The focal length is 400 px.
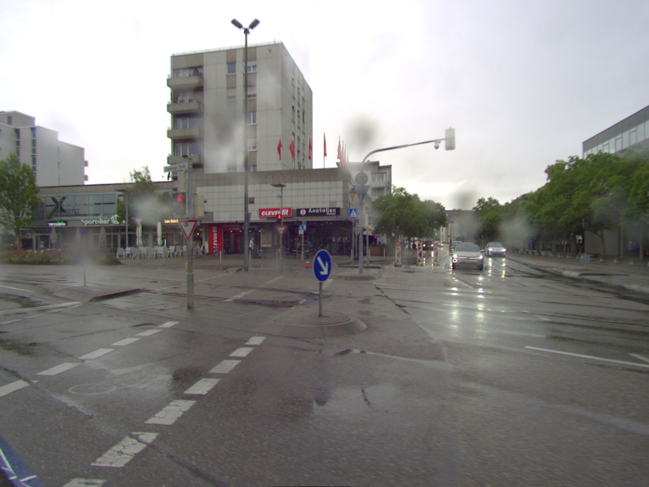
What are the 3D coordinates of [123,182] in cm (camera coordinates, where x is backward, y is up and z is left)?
(-3891, 575, 1956)

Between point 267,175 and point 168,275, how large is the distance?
1948 cm

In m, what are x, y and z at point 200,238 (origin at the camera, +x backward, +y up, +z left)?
(-51.45, 0.64, 15.90)

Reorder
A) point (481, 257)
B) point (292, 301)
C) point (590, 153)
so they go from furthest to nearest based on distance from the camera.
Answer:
point (590, 153) → point (481, 257) → point (292, 301)

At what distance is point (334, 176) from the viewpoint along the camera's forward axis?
119ft

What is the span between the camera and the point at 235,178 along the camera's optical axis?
3821 centimetres

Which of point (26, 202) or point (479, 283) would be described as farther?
point (26, 202)

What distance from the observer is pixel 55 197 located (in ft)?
152

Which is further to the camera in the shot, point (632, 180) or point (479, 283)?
point (632, 180)

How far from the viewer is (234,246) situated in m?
44.4

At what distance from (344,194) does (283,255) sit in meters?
7.62

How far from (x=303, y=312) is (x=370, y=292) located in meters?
17.8

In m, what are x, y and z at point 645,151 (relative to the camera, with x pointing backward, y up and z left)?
(-41.09, 8.92, -32.04)

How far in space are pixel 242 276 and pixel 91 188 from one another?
35364mm

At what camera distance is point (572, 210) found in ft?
144

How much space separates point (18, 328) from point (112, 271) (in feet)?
58.1

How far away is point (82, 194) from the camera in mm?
45549

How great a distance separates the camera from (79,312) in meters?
9.53

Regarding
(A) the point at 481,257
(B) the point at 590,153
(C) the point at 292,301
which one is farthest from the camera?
(B) the point at 590,153

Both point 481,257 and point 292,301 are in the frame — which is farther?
point 481,257

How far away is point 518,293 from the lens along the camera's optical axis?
42.0 feet

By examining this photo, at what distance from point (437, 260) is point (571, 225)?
2760 cm

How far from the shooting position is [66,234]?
49.8 meters
